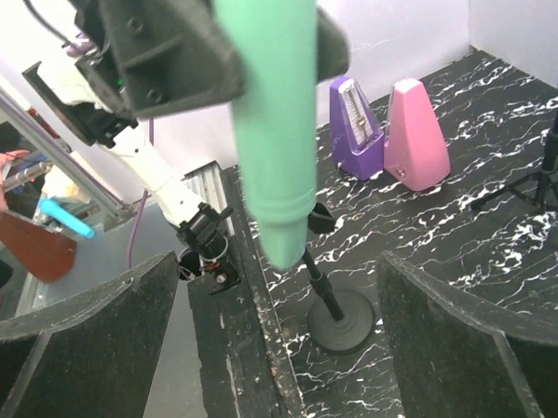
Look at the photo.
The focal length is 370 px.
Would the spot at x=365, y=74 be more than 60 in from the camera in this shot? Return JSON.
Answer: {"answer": false}
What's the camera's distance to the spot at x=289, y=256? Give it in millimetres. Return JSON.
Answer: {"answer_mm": 165}
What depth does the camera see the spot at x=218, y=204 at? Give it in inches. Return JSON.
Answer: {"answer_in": 34.9}
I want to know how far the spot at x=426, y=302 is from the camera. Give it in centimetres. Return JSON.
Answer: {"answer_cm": 9.6}
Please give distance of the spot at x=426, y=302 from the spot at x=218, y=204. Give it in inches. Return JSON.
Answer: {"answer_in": 32.0}
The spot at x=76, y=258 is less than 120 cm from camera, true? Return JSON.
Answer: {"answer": true}
